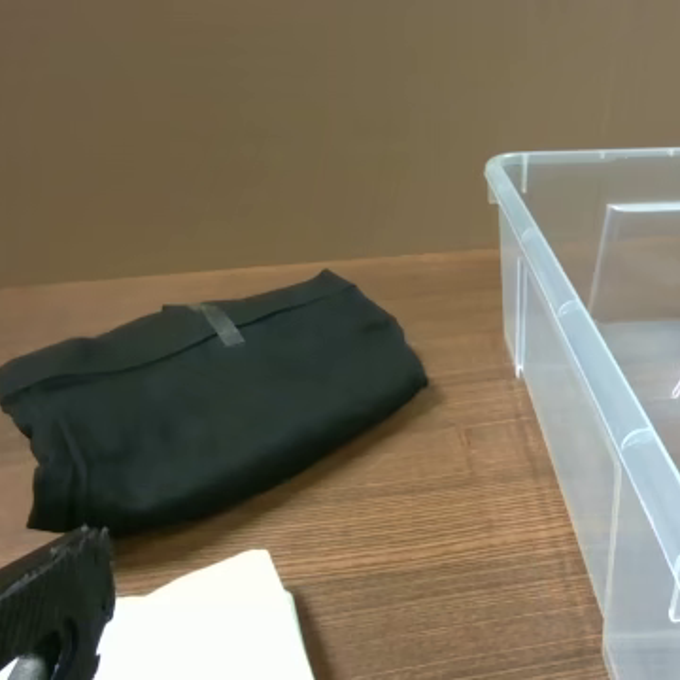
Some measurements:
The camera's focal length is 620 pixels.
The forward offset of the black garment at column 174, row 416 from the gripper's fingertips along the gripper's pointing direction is 21.9 centimetres.
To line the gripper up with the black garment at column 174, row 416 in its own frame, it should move 13.4 centimetres to the left and 11.7 centimetres down.
